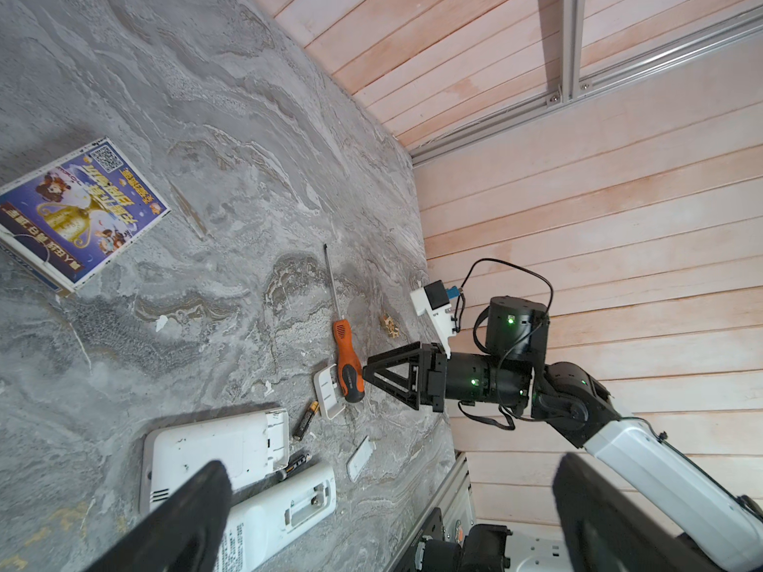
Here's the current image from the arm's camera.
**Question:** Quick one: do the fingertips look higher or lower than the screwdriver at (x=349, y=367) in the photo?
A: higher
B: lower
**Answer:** B

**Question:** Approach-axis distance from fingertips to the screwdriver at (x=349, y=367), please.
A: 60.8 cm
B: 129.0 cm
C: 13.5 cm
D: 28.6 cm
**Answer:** D

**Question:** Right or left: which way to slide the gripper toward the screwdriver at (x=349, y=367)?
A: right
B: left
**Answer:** B

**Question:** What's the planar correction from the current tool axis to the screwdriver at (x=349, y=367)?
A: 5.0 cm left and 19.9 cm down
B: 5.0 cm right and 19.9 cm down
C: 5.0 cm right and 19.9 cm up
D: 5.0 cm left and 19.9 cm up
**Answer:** A

